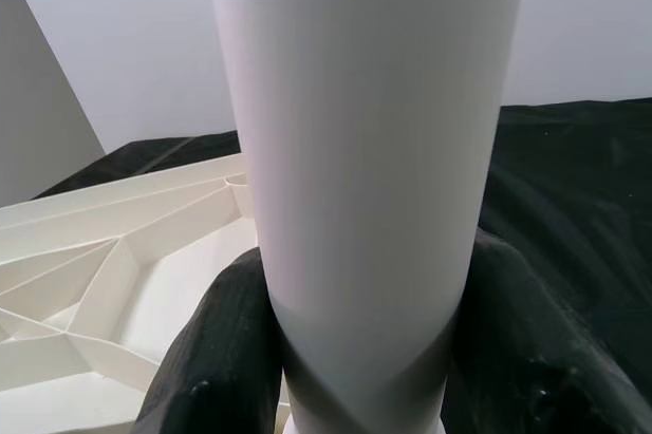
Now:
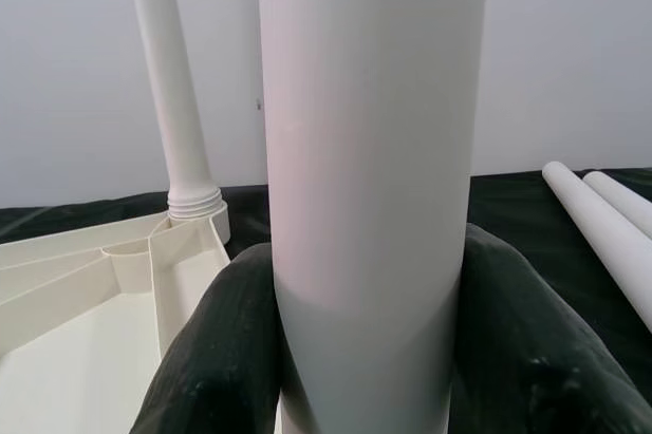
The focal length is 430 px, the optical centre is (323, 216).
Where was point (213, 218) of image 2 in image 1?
hidden
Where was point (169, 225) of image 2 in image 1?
hidden
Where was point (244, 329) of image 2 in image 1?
on the gripper
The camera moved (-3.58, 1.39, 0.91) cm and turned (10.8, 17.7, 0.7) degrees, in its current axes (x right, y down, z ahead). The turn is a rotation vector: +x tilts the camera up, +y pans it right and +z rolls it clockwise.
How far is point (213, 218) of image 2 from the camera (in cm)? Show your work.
Same point in image 1: hidden, so can't triangulate
Estimated depth ≈ 47.4 cm
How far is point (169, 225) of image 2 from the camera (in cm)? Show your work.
Same point in image 1: hidden, so can't triangulate
Estimated depth ≈ 48.4 cm
